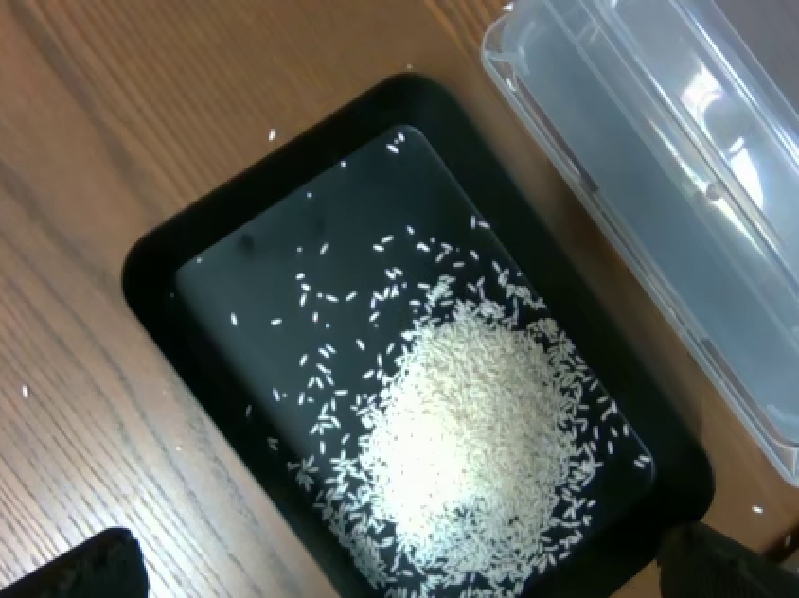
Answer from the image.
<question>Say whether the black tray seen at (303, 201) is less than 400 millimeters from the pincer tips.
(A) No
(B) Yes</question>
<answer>B</answer>
